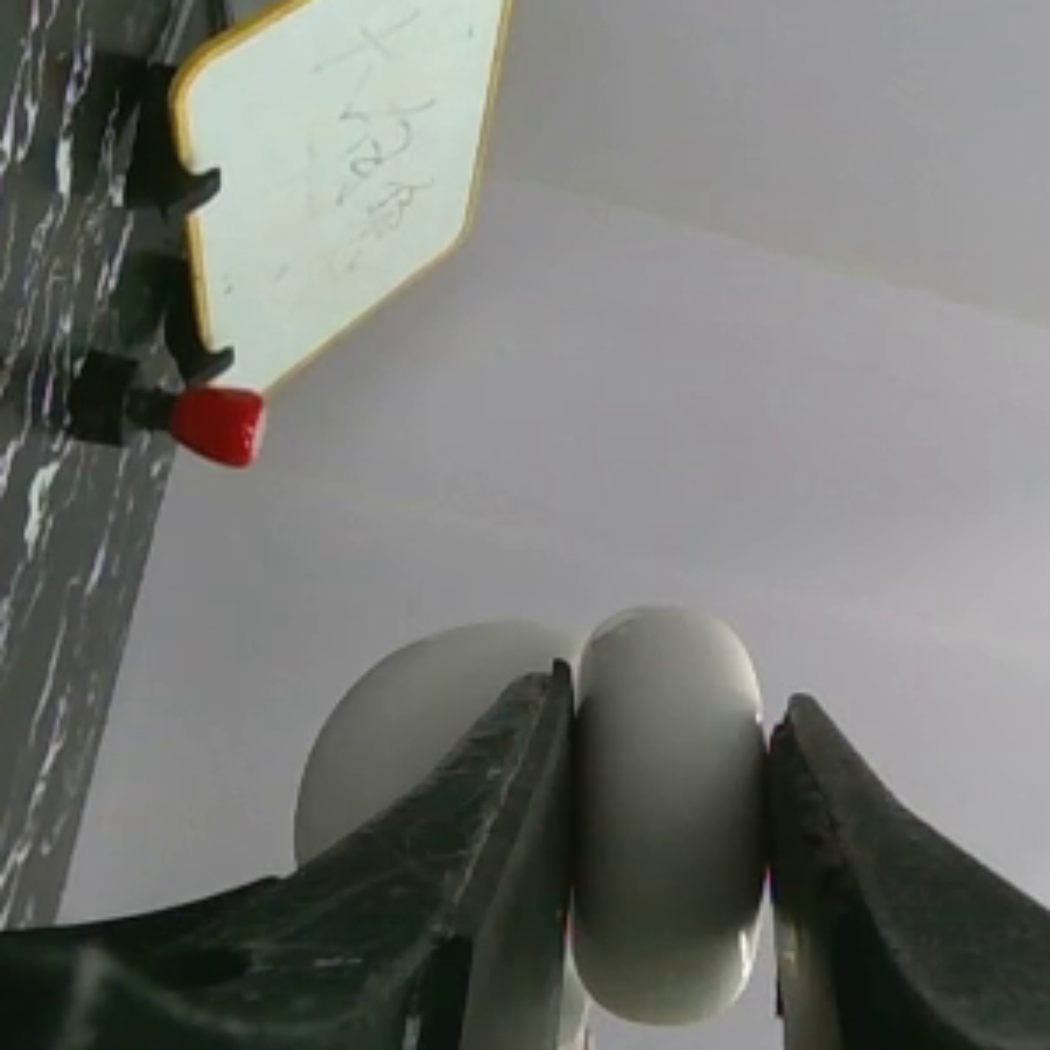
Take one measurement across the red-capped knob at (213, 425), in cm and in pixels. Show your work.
Physical size: about 4.0 cm
Edge pixels: (172, 420), (262, 431)
Size in the image = sqrt((262 - 172)^2 + (431 - 420)^2) = 91 px
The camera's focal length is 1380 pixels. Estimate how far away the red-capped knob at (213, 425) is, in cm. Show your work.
Depth = focal length * physical size / size in the image = 1380 * 4.0 / 91 = 60.7 cm
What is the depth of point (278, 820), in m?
0.819
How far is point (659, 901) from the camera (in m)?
0.130
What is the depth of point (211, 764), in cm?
81.7
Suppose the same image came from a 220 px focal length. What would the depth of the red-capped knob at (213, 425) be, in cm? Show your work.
Depth = focal length * physical size / size in the image = 220 * 4.0 / 91 = 9.7 cm
